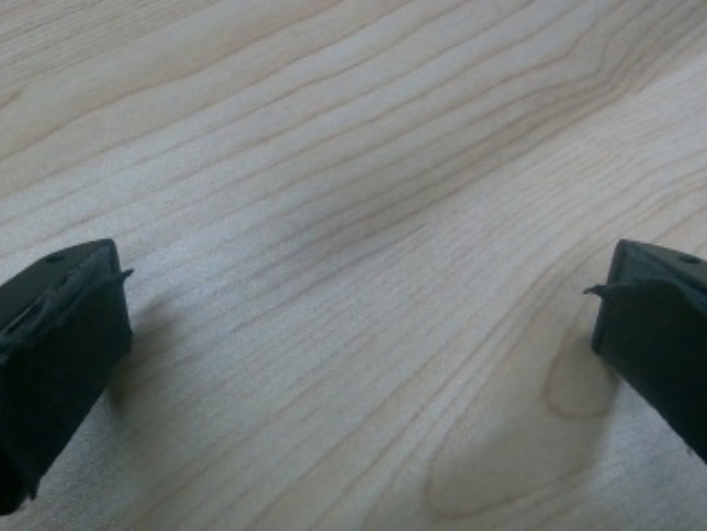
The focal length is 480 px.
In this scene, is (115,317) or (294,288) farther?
(294,288)

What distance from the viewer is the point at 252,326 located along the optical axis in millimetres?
97

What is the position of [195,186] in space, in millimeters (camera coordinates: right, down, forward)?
(-36, -18, 107)

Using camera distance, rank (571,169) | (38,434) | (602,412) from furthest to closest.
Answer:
1. (571,169)
2. (602,412)
3. (38,434)

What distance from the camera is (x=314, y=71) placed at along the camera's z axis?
4.82 inches

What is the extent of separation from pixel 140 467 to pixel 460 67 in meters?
0.118

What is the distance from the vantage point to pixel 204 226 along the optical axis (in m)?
0.104

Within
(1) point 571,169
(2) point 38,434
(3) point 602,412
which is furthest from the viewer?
(1) point 571,169

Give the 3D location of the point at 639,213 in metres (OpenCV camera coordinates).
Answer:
(0.065, -0.012, 0.114)

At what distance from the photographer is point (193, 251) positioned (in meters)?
0.102

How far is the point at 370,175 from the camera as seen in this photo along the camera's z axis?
112mm

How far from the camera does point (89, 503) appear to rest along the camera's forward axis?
3.26 inches

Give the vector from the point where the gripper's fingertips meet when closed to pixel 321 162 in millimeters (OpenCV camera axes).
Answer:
(-11, -26, 0)

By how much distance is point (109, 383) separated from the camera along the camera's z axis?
91mm

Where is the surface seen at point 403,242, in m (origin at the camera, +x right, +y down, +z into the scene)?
(0.011, -0.005, 0.106)

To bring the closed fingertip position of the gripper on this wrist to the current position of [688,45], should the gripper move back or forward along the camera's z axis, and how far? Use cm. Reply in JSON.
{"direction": "forward", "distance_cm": 2.3}

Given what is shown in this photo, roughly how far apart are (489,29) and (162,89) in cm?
8.8

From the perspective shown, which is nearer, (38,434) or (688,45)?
(38,434)

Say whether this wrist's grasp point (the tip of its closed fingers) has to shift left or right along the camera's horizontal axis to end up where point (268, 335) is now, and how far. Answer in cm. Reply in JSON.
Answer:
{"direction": "left", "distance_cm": 2.0}

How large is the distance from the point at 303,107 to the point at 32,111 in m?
0.066

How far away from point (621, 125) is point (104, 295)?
124mm

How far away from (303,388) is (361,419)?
1.2 cm

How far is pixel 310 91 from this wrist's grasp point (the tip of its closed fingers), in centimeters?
4.8

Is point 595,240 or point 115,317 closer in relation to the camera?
point 115,317

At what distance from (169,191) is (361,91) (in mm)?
53

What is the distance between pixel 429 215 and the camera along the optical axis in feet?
0.359

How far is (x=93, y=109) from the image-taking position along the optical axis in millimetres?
113
